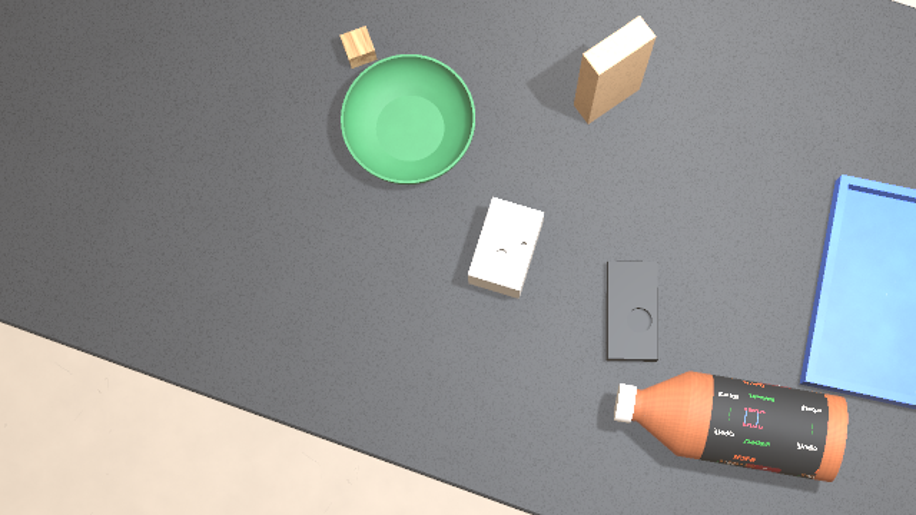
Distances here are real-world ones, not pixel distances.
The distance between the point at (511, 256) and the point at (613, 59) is 182 mm.
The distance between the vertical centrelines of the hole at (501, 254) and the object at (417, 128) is 144 mm.
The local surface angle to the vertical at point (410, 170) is 58°.
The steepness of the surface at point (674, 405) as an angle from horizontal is 32°.
